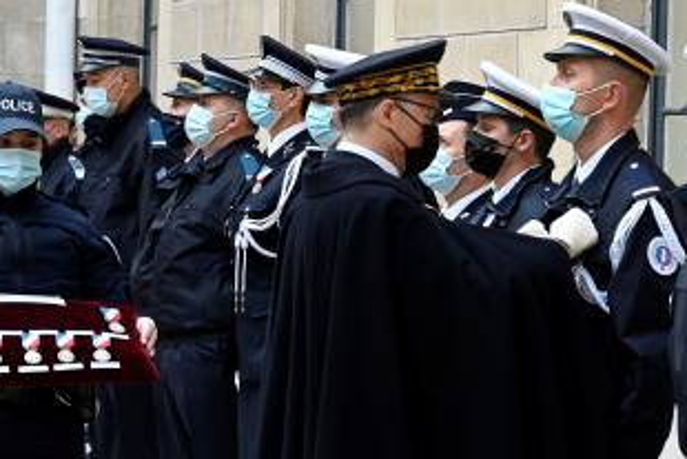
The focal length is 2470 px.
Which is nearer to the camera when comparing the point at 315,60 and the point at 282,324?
the point at 282,324

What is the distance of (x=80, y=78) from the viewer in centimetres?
1246

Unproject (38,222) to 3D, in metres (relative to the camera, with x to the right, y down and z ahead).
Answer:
(-0.93, -0.02, 7.55)

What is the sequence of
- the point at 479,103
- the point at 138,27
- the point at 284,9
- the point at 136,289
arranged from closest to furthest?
the point at 479,103, the point at 136,289, the point at 284,9, the point at 138,27

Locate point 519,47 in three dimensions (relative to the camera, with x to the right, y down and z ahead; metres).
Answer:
(0.84, -0.86, 11.72)

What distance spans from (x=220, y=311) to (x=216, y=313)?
2 cm

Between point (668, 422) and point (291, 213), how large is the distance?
5.36ft

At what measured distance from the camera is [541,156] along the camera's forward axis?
8.45 meters

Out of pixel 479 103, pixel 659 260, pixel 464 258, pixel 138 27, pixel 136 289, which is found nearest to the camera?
pixel 464 258

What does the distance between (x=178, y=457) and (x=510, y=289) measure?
4.97m

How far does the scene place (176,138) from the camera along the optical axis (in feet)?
38.8

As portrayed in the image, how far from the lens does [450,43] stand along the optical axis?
12.4 metres

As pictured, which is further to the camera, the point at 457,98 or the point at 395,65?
the point at 457,98

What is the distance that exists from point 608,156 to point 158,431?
409 centimetres

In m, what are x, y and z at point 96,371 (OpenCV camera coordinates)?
(-0.73, 0.42, 7.35)

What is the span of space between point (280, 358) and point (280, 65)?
4.52 m

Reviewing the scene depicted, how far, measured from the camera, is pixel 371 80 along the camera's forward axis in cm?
569

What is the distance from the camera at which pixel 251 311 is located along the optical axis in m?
9.76

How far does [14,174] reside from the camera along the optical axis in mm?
7452

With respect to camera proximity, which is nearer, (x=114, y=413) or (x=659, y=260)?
(x=659, y=260)

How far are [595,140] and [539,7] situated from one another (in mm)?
4242

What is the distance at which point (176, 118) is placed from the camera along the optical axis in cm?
1217

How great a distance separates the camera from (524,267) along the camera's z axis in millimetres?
5603
